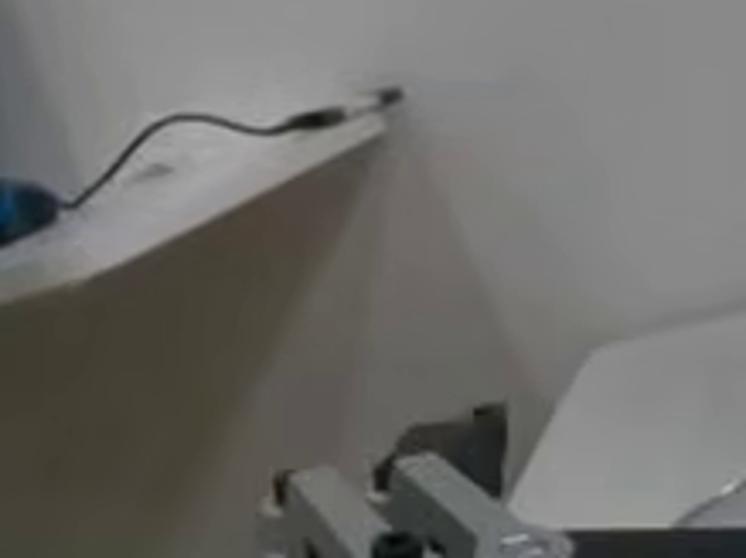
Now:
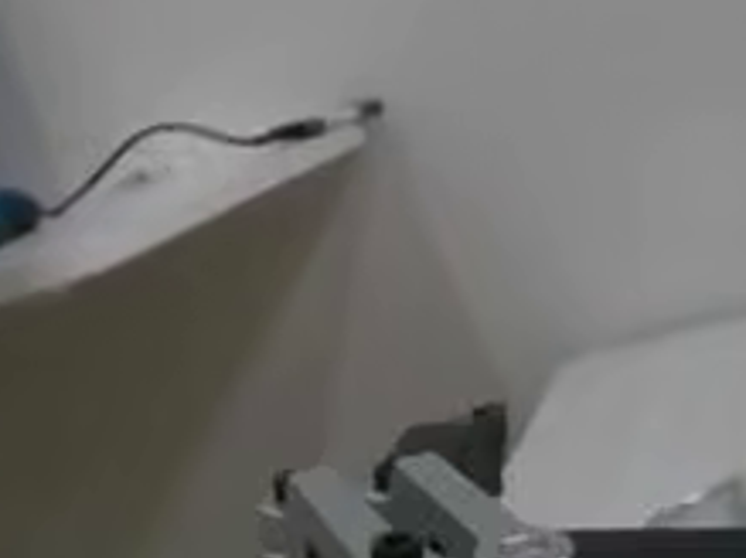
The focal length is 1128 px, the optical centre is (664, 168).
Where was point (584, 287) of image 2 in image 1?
[609, 275]
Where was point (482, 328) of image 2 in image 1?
[506, 317]
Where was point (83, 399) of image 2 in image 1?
[106, 394]
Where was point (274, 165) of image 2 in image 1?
[292, 154]
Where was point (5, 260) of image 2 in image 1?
[22, 254]
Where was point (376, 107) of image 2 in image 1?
[395, 94]
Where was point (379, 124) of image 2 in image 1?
[399, 111]
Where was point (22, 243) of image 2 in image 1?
[39, 237]
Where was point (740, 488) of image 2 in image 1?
out of view
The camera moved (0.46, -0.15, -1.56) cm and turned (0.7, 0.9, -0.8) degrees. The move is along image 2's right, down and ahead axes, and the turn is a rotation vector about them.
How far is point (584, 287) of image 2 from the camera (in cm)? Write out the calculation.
In image 1: (609, 275)
Lens distortion: small
Without the rotation = (609, 275) rotated by (-0.7, -0.9, 0.8) degrees = (590, 288)
Parallax in x = 590 - 584 = 6 px, too small to triangulate
Estimated depth ≈ 83.2 cm
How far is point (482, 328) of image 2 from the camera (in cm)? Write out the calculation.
In image 1: (506, 317)
Lens distortion: small
Without the rotation = (506, 317) rotated by (-0.7, -0.9, 0.8) degrees = (485, 329)
Parallax in x = 485 - 482 = 3 px, too small to triangulate
Estimated depth ≈ 84.7 cm
